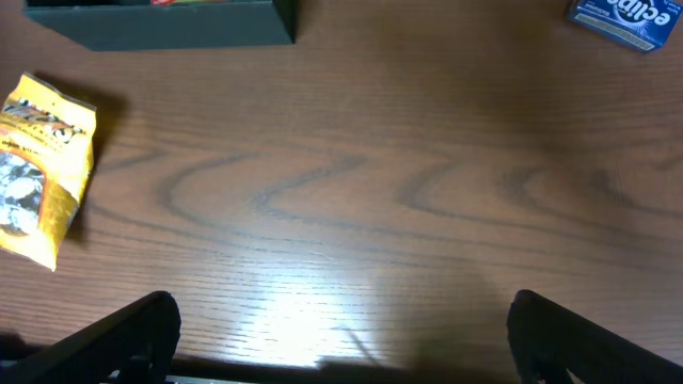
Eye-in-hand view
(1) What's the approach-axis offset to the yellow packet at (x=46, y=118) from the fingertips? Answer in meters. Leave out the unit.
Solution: 0.236
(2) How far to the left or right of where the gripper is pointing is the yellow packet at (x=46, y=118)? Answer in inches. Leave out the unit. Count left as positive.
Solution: 10.5
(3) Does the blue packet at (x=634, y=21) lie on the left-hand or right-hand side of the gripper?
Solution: right
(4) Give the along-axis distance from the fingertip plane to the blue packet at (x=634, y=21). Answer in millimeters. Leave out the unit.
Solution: 246
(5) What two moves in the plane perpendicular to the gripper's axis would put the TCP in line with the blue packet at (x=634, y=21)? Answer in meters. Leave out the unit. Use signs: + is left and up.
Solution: [-0.243, 0.080]
